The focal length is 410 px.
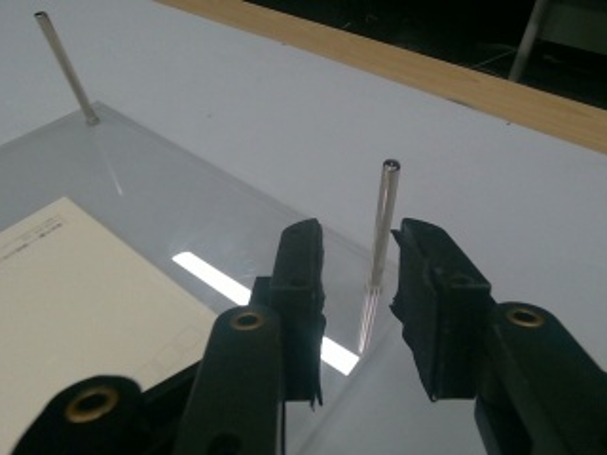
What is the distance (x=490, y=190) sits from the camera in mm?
229

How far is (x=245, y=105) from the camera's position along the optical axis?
29.2 cm

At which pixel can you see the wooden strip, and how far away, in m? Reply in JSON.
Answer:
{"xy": [511, 101], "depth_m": 0.331}

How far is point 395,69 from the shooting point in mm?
369

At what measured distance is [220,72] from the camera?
1.068 ft

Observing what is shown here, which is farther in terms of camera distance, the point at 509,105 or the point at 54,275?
the point at 509,105

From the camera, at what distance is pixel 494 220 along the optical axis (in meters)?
0.21

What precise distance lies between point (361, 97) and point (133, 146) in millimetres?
159

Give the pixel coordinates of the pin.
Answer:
[384,222]

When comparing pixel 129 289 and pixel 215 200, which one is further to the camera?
pixel 215 200

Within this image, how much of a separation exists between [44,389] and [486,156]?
0.25m

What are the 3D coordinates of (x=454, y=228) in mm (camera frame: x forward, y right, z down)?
(210, 78, 1)

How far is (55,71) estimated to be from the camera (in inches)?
12.86

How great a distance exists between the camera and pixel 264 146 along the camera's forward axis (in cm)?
25.8

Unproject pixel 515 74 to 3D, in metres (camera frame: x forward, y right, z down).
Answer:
(1.450, 0.766, -0.553)

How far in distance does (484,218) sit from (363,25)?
64.40 inches

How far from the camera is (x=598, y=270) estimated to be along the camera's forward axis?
19.0 cm

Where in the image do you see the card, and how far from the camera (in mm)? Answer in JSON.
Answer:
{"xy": [46, 304], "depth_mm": 180}

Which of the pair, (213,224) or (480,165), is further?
(480,165)

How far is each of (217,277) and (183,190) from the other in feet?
0.21
